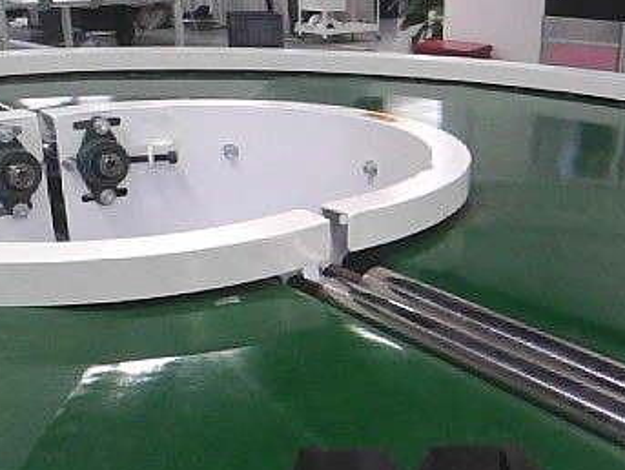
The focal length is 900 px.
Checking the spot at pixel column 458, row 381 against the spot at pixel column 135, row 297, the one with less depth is the spot at pixel column 458, row 381.
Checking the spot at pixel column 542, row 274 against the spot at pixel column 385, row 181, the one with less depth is the spot at pixel column 542, row 274.
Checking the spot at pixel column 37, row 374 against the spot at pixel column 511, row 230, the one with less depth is the spot at pixel column 37, row 374.
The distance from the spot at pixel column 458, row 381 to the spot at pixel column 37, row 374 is 24.5cm.
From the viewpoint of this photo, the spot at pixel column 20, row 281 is 61.8cm away.
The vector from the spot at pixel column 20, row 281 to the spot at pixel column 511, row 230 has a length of 40.2cm.
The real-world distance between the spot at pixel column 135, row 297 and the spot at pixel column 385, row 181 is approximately 47.8cm.
